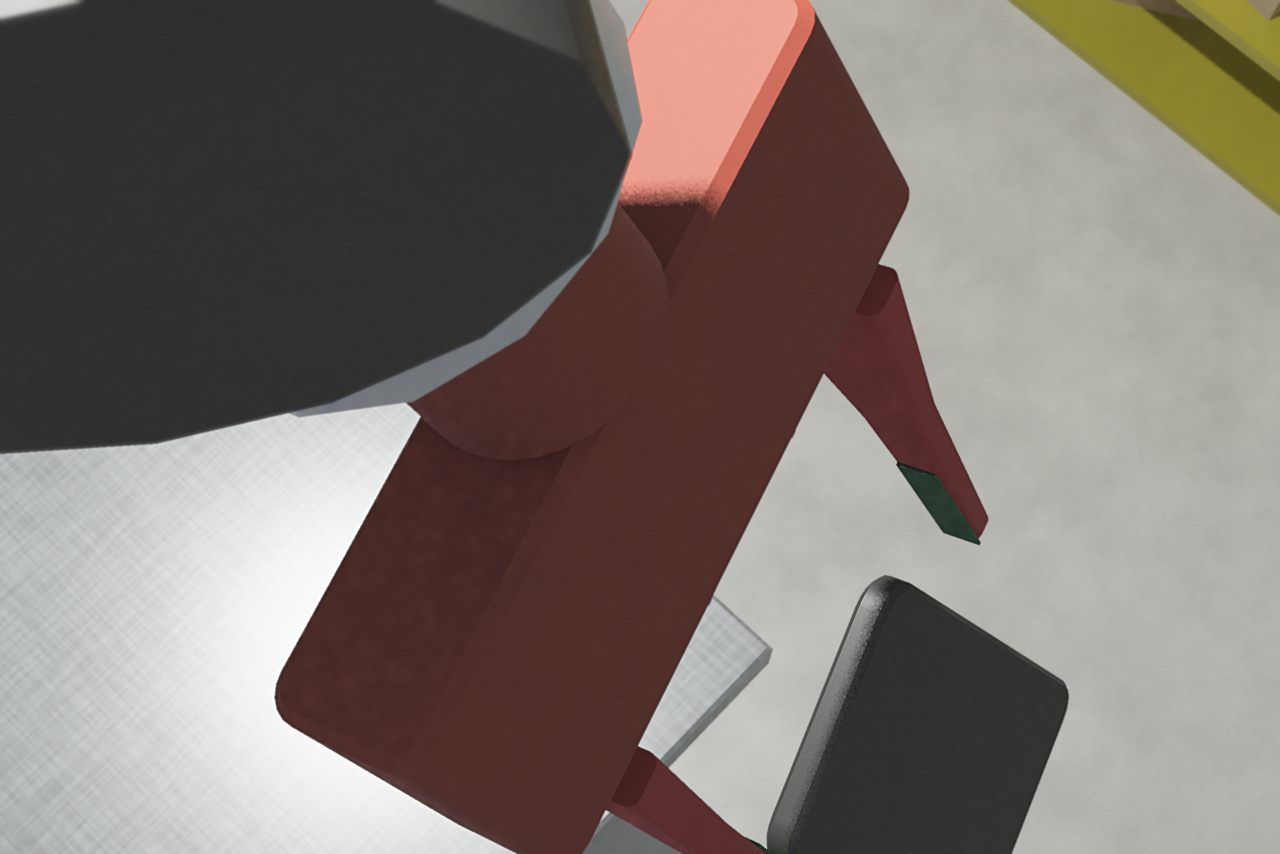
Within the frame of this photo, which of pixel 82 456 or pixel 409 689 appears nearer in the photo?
pixel 409 689

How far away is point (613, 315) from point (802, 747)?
0.181 meters

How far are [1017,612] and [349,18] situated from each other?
4.618ft

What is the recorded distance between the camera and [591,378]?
0.303 metres

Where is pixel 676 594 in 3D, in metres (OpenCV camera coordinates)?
(0.006, 0.028, 0.351)

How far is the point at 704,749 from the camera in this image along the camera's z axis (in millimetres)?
1504

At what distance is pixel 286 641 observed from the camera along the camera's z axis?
0.867 m

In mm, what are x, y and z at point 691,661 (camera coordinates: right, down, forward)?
(21, 98, 866)

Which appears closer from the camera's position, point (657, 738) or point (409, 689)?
point (409, 689)

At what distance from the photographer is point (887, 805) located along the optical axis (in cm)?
48.6

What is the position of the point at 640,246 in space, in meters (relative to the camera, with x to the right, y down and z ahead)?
(0.000, -0.027, 0.310)

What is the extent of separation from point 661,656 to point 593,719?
0.063 feet

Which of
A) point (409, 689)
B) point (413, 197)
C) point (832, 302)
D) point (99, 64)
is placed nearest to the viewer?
point (99, 64)

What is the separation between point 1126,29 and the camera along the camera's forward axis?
5.557 feet

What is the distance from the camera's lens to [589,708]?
1.109 ft

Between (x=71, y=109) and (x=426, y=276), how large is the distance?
56mm

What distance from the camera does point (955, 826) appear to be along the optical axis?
52.7 cm

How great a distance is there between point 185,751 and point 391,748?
0.573 metres

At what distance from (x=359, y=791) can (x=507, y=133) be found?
675 millimetres

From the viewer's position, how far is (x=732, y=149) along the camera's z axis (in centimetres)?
32.9

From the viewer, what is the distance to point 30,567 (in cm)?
87.7

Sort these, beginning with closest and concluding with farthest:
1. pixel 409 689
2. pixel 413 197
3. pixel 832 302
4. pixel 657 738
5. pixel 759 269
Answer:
pixel 413 197 < pixel 409 689 < pixel 759 269 < pixel 832 302 < pixel 657 738
